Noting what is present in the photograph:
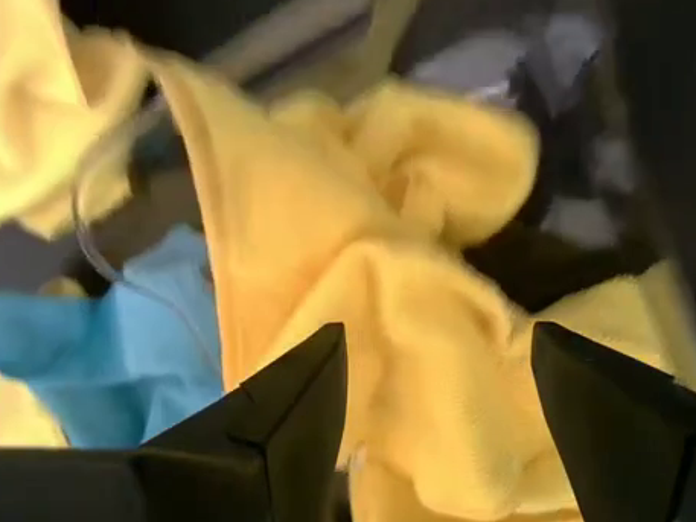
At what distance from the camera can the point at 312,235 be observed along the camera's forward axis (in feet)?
0.53

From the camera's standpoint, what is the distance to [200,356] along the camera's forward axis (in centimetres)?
26.3

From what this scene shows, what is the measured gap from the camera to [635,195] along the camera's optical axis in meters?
0.20

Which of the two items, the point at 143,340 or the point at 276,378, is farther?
the point at 143,340

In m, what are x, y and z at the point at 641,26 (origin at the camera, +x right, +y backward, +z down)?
(0.115, -0.183, -0.092)

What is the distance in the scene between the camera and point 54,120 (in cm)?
24.8

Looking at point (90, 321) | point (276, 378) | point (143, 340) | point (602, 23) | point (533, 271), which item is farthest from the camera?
point (90, 321)

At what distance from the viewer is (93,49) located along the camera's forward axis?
244mm

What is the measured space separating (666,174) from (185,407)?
26.5 cm

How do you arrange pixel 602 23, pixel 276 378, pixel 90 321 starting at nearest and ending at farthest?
pixel 276 378 → pixel 602 23 → pixel 90 321

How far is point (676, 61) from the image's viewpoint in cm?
18.2

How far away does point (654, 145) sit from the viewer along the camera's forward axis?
19.4 centimetres

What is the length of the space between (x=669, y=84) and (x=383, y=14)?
0.403ft

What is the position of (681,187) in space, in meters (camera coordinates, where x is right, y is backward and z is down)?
(0.141, -0.195, -0.031)

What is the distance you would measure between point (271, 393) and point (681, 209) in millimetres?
202

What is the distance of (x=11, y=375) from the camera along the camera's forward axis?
28.5 cm

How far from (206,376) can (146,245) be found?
9.1cm

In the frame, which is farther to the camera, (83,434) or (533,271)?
(83,434)

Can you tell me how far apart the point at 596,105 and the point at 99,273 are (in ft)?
0.97

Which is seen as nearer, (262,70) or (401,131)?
(401,131)

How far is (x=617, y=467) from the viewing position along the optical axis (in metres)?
0.07

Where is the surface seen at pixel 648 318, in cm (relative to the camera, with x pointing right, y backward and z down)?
(13.2, -20.5, 2.6)

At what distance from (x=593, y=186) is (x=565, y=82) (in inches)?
1.80
